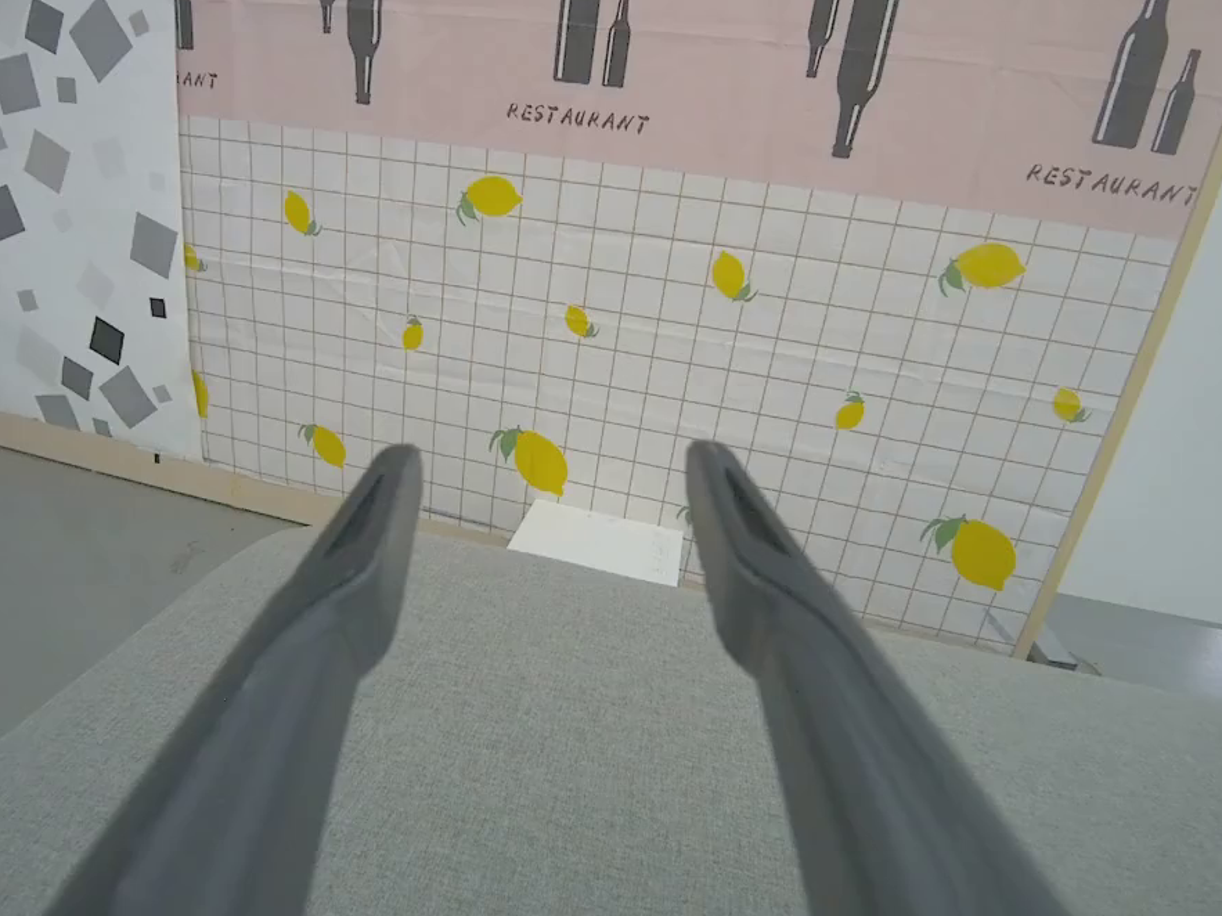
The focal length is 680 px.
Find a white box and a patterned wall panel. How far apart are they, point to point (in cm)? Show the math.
White box: at (598, 541), depth ≈ 92.7 cm
Patterned wall panel: at (681, 262), depth ≈ 85.9 cm
Difference in the image plane ≈ 37.7 cm
Depth difference = 92.7 - 85.9 = 6.8 cm
Distance = sqrt(difference in the image plane^2 + depth difference^2) = sqrt(37.7^2 + 6.8^2) = 38.3 cm
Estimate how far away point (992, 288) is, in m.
0.778
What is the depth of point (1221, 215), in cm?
82.6
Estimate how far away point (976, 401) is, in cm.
82.0
